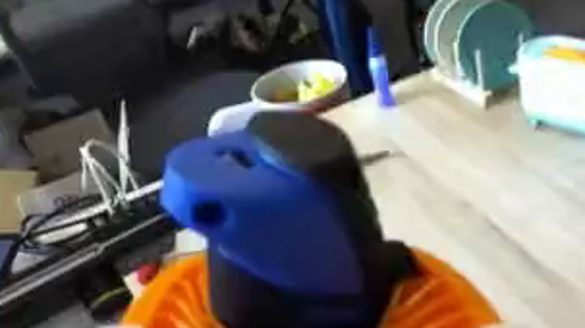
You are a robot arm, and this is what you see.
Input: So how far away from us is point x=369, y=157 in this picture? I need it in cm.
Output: 87.4 cm from the camera.
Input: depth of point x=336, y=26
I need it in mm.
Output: The depth is 2318 mm.
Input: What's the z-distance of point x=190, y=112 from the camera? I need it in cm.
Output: Somewhere near 175.5 cm.
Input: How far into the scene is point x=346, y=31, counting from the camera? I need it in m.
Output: 2.339 m from the camera.
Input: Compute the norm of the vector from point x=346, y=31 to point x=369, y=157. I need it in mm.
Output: About 1526 mm.
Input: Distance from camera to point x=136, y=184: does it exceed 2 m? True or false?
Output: False.
